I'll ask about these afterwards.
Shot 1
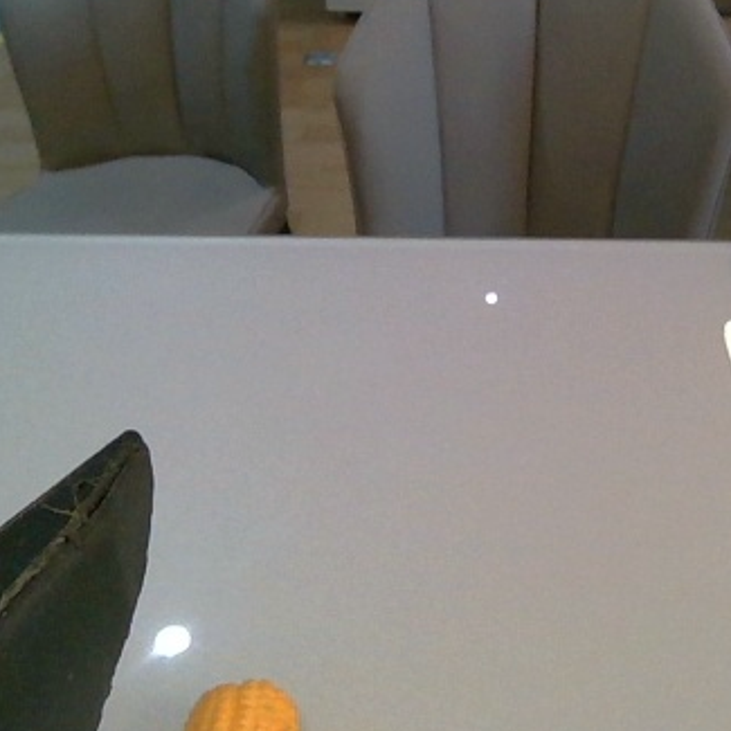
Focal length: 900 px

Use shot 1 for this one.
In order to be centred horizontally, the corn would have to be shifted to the right.
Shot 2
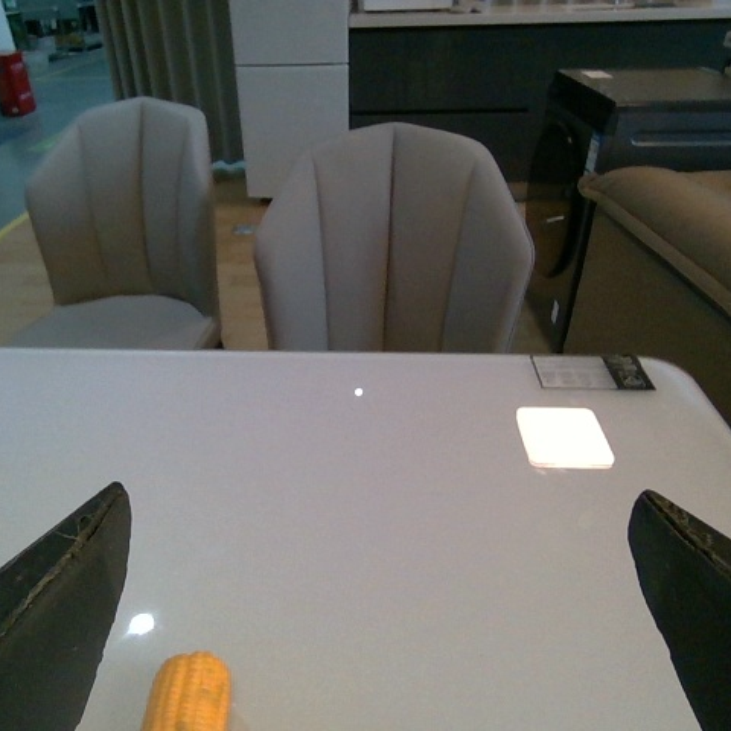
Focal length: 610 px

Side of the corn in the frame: left.
